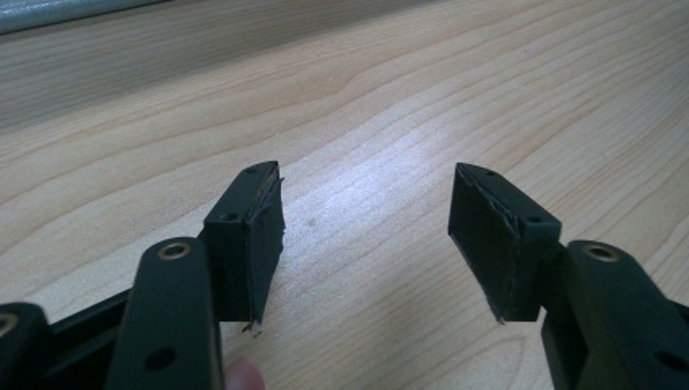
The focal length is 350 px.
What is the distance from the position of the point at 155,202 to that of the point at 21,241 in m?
0.04

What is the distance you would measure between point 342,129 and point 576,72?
15.1 centimetres

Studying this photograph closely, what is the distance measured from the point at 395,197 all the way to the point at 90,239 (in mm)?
106

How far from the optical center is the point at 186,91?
0.14 metres

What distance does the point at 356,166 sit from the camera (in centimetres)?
14.3

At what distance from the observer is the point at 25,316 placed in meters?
0.06

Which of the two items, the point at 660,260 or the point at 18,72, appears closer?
the point at 18,72

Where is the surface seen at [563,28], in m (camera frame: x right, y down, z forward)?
(0.137, -0.104, 0.219)

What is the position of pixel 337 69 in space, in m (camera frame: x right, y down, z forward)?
(-0.003, -0.059, 0.164)

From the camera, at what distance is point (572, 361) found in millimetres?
65

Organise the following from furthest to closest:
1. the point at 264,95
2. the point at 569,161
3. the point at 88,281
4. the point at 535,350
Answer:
the point at 569,161, the point at 264,95, the point at 535,350, the point at 88,281

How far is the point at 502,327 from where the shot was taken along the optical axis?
0.13 m

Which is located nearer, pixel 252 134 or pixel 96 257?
pixel 96 257

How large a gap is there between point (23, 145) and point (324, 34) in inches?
5.02

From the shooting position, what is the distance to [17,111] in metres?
0.12

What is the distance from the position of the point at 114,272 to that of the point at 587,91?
0.24 metres

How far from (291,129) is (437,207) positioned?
67mm

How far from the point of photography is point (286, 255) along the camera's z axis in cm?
12.1

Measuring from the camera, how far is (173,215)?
0.12 metres

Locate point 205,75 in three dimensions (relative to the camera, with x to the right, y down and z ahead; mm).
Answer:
(-58, -50, 146)

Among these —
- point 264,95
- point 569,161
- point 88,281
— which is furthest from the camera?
point 569,161

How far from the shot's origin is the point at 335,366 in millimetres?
110

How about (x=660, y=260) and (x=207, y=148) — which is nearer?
(x=207, y=148)
